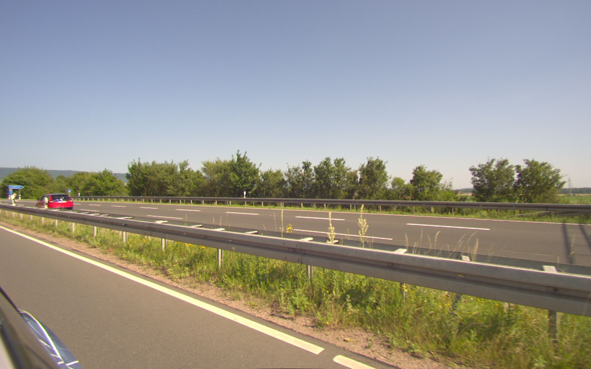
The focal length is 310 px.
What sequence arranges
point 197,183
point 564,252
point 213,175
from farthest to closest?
point 197,183, point 213,175, point 564,252

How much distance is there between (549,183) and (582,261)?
15.8 meters

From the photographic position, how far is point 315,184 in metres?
27.4

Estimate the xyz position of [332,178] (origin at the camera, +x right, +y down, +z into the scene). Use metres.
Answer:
(3.56, -0.43, 26.26)

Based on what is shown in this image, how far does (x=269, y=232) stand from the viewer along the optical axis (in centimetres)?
1192

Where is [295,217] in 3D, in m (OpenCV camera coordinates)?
(0.26, 1.85, 17.37)

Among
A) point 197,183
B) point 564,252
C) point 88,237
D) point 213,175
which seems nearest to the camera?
point 564,252

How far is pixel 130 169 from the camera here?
154ft

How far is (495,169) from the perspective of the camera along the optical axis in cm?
2179

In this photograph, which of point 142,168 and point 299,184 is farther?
point 142,168

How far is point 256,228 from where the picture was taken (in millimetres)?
12982

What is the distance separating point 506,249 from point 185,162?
38625mm

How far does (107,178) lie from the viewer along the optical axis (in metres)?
58.5

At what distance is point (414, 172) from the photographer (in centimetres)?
2389

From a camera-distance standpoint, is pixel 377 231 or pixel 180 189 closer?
pixel 377 231

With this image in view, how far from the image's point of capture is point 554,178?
1912cm

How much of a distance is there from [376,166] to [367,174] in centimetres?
96

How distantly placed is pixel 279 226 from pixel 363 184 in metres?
12.1

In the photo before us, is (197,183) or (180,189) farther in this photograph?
(197,183)

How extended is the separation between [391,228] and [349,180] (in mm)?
13509

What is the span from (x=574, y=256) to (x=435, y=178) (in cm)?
1649

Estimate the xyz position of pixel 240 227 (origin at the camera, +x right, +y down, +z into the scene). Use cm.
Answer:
(-219, 186, 1339)

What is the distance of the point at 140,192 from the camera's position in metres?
46.8
